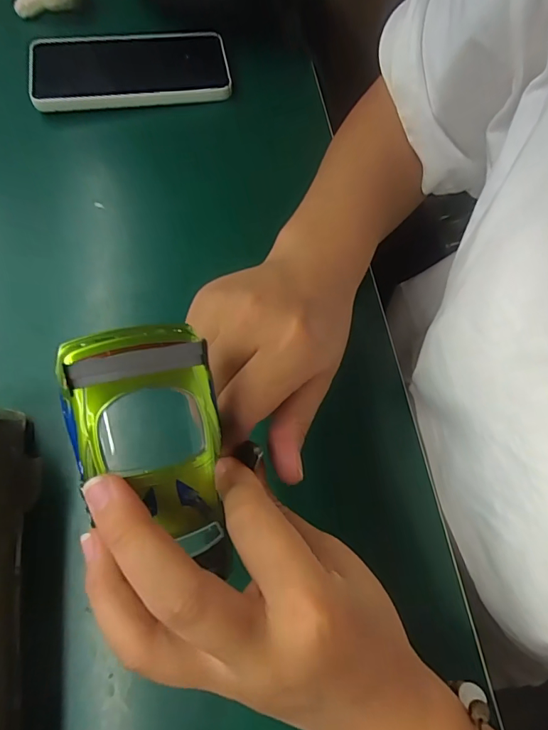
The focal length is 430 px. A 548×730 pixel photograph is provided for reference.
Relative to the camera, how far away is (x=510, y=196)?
19.6 centimetres

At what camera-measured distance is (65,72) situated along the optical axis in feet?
1.352

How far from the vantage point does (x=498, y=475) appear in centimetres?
19.9

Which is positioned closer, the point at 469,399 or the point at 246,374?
the point at 246,374

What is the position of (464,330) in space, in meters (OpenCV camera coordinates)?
(0.093, -0.016, 0.210)

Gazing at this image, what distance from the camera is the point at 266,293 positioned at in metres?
0.186

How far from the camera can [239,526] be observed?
0.146 meters

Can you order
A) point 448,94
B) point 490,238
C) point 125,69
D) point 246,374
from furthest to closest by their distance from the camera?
1. point 125,69
2. point 448,94
3. point 490,238
4. point 246,374

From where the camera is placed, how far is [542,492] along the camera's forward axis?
0.177 m

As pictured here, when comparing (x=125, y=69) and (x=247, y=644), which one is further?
(x=125, y=69)

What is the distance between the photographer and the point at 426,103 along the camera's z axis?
0.820 feet

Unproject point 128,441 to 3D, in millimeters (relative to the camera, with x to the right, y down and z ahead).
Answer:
(-53, 28, 156)

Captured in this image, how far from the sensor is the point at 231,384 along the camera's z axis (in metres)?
0.177

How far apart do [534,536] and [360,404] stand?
0.544 ft

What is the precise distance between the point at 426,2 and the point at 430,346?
0.184 meters

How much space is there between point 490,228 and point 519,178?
22 mm

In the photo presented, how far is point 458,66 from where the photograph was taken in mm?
226

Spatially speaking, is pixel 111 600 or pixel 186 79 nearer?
pixel 111 600

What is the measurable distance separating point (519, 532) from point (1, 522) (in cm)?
26.3

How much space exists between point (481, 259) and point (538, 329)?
0.050 metres

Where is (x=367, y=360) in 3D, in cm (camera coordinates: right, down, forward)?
(7.3, -0.3, 33.6)

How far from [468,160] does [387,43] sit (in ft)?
0.277

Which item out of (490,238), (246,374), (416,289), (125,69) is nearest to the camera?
(246,374)
